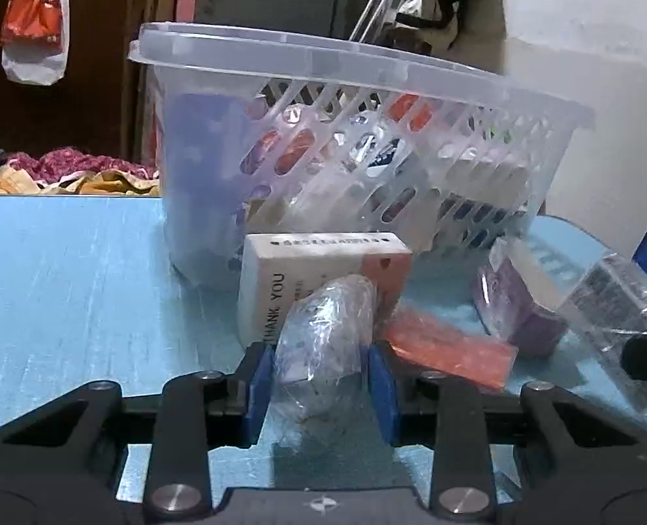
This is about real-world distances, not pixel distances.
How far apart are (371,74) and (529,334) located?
0.149m

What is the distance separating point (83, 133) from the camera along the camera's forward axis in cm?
203.0

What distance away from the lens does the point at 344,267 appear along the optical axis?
19.7 centimetres

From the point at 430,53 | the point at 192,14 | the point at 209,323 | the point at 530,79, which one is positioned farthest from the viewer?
the point at 192,14

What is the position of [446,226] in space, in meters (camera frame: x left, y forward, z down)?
(-0.073, 0.282, -0.021)

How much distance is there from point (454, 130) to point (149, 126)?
2269 mm

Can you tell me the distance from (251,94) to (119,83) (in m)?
2.138

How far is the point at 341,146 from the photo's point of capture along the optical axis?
22.6 cm

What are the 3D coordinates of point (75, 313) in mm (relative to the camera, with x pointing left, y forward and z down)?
(118, 210, 25)

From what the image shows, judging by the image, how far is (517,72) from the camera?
107.3cm

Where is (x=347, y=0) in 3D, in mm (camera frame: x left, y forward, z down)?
(-133, 2412, -1447)

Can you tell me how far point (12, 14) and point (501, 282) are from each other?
228.6 cm

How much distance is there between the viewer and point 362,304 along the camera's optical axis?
147 mm

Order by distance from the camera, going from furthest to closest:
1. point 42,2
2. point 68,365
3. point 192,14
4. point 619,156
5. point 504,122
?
point 192,14 > point 42,2 > point 619,156 > point 504,122 > point 68,365

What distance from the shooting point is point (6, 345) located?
0.585 feet

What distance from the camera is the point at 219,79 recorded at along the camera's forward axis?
0.188m

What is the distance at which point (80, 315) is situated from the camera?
0.210 m

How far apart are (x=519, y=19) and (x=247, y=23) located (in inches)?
65.72

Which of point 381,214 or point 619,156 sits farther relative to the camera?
point 619,156

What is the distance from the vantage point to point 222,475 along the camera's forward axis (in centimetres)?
15.2

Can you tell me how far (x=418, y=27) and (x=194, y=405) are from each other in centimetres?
142.2

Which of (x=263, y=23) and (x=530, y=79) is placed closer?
(x=530, y=79)

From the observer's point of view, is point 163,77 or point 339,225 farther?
point 339,225
